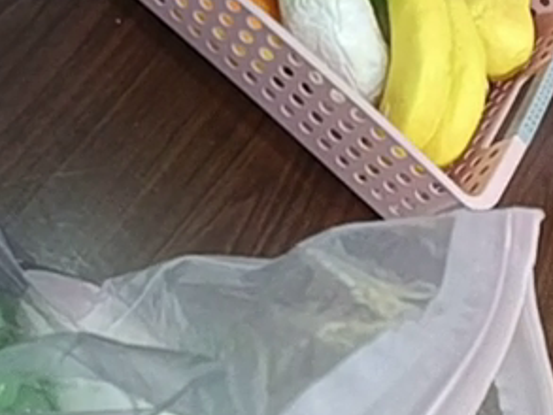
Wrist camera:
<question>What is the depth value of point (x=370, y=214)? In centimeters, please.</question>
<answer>40.4 cm</answer>
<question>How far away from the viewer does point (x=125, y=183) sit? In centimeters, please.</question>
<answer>35.1 cm</answer>
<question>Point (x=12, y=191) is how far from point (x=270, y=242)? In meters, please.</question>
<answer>0.151 m</answer>
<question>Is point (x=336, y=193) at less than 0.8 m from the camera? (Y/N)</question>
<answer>Y</answer>
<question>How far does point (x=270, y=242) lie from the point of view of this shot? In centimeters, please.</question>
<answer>37.4 cm</answer>
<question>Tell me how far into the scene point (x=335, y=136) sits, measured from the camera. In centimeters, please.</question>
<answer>36.4 cm</answer>
